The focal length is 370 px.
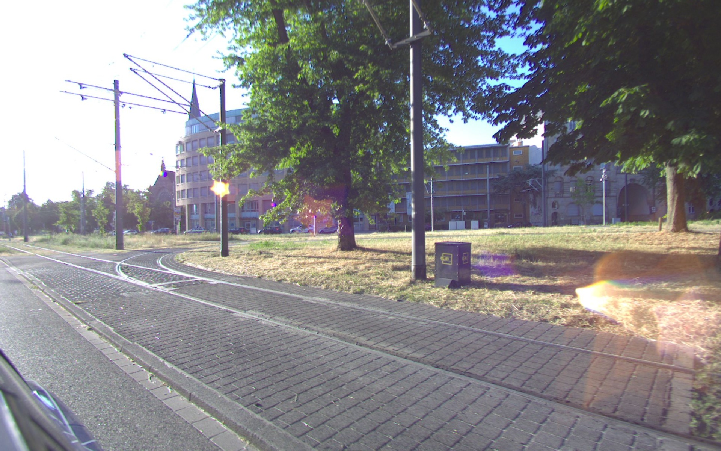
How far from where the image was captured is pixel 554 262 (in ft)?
31.2

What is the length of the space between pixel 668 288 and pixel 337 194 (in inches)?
329

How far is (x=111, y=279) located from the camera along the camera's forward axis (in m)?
10.9

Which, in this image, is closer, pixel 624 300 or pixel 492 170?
pixel 624 300

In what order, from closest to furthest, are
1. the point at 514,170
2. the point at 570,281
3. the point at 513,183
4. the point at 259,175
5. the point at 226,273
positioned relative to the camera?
the point at 570,281, the point at 226,273, the point at 259,175, the point at 513,183, the point at 514,170

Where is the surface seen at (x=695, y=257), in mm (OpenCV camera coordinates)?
(8118, 766, 8922)

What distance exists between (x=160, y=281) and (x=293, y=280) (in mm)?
3827

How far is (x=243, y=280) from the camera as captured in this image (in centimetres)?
987

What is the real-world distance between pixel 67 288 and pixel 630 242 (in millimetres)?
17239

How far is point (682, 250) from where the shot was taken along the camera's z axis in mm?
10276

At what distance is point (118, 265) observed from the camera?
15493mm

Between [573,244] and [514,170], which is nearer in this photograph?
[573,244]

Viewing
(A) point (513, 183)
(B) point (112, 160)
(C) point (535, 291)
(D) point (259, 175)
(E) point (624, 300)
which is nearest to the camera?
(E) point (624, 300)

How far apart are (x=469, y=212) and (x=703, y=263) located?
67508mm

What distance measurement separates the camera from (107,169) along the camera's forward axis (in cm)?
2513

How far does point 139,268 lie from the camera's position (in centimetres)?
1415

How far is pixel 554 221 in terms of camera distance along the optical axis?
68.9 m

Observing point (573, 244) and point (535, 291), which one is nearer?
point (535, 291)

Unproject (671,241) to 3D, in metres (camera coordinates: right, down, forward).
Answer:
(10.46, 0.55, 12.35)

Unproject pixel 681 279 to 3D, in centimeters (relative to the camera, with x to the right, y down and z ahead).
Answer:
(585, 95, 670)

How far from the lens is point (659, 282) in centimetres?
652

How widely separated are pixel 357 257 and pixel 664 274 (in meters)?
7.56

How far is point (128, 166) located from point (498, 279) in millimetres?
26219
